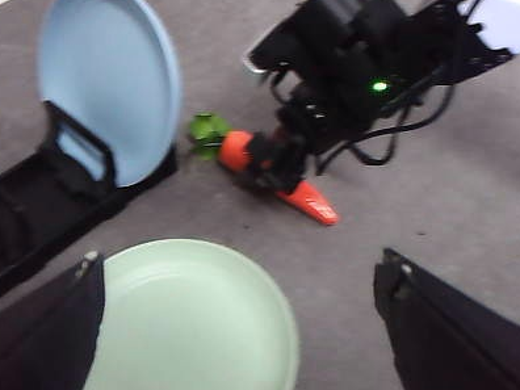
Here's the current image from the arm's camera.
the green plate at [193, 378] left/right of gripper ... Left.
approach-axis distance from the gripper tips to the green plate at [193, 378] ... 0.265 meters.
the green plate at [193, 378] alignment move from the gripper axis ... Left by 0.038 meters, then down by 0.263 meters.
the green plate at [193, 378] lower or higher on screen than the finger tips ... Lower.
